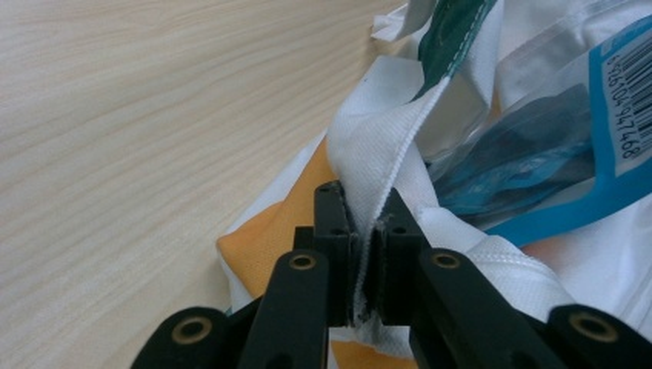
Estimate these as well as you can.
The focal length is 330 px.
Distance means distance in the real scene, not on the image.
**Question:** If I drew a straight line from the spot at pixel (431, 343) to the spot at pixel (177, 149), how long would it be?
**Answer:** Approximately 18.2 centimetres

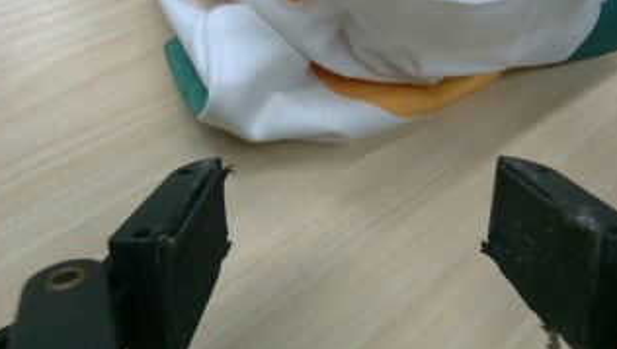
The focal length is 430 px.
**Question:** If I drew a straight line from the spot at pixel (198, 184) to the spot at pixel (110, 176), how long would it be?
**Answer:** Approximately 8.4 centimetres

